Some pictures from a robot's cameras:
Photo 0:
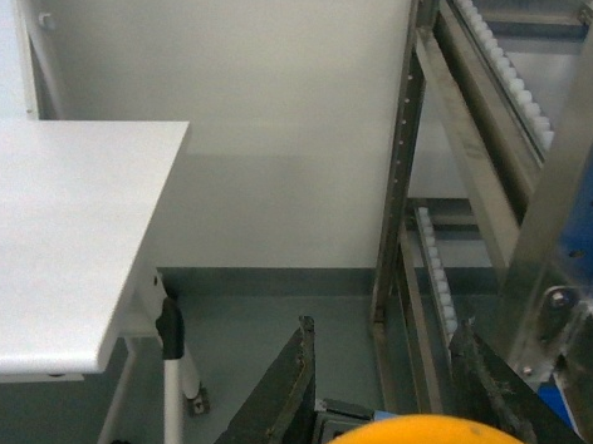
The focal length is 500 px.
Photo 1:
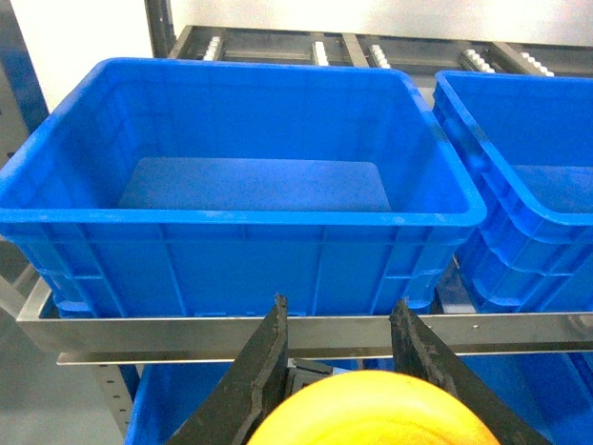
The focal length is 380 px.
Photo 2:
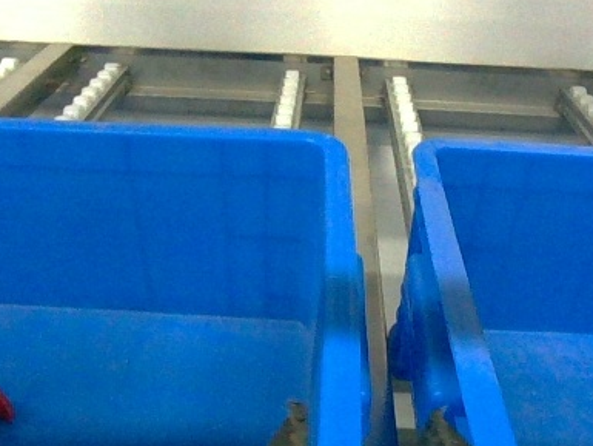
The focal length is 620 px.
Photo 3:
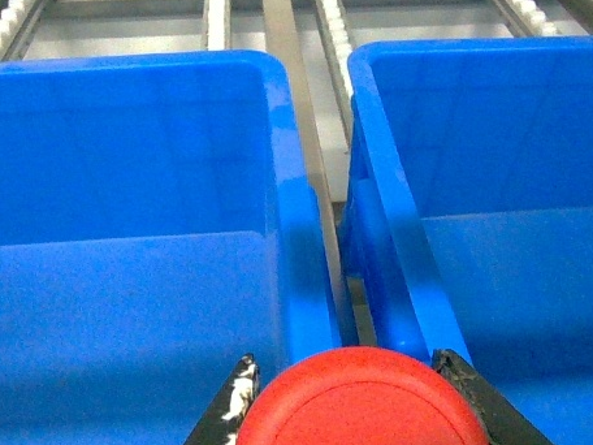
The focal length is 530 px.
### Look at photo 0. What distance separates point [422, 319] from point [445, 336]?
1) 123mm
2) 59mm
2) 59mm

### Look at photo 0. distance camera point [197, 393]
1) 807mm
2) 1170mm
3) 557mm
2) 1170mm

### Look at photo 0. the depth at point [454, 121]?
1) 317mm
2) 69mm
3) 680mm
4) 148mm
3) 680mm

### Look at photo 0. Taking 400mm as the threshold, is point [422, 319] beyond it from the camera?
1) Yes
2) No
1) Yes

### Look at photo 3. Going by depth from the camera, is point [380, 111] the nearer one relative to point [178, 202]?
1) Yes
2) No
1) Yes

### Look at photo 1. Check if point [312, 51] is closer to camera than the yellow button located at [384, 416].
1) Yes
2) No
2) No

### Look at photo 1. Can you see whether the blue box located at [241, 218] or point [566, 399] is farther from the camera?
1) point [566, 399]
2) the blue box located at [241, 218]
1) point [566, 399]

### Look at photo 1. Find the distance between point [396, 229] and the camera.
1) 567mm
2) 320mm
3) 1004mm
2) 320mm

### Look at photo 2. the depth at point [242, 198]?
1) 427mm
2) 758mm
1) 427mm

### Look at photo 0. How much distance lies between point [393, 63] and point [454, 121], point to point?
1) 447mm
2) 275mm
1) 447mm

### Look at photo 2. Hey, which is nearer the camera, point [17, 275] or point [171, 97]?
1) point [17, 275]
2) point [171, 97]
1) point [17, 275]

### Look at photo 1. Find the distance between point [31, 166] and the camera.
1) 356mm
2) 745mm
1) 356mm

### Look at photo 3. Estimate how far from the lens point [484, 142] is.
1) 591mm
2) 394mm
2) 394mm

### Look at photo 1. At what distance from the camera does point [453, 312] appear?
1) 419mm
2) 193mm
1) 419mm

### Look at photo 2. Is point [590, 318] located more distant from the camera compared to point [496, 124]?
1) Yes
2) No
2) No

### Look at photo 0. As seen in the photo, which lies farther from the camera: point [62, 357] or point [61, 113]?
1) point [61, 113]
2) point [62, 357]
1) point [61, 113]

